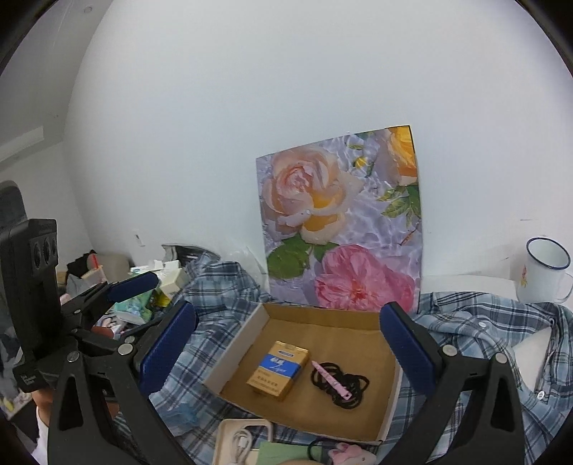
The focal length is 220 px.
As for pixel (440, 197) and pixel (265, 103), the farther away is pixel (265, 103).
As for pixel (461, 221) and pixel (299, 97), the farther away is pixel (299, 97).
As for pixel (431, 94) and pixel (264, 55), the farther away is pixel (264, 55).
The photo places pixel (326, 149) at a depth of 34.0 cm.
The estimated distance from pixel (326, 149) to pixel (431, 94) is 22.0 cm.
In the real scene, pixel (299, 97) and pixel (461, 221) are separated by 38.4 cm, point to point.
